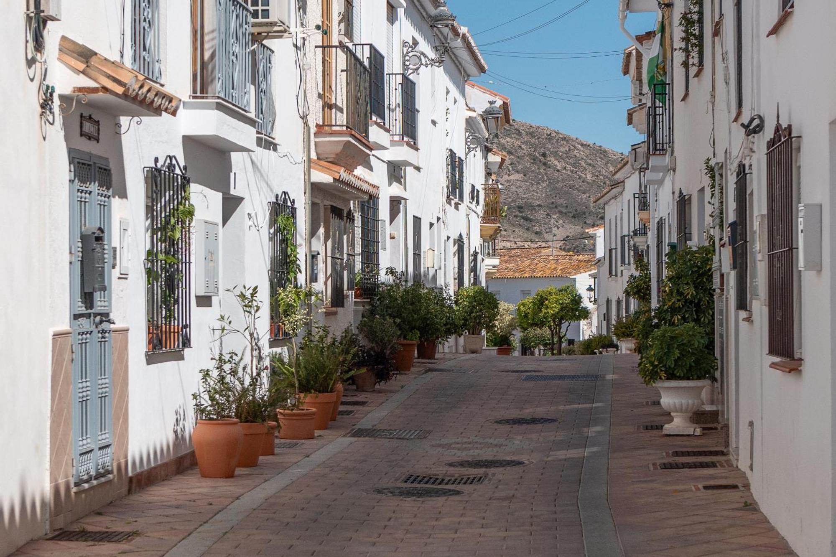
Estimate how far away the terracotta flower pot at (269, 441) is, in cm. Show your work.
Edges: (270, 421), (267, 456)
True size ≈ 37.8 cm
Apparent size = √((270 − 267)² + (456 − 421)²) = 35 px
Focal length ≈ 1100 px
Depth = focal length × true size / apparent size = 1100 × 37.8 / 35 = 1188.0 cm
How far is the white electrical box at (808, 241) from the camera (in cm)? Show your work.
Edges: (809, 203), (809, 271)
True size ≈ 38.2 cm
Apparent size = 271 − 203 = 68 px
Depth = focal length × true size / apparent size = 1100 × 38.2 / 68 = 617.9 cm
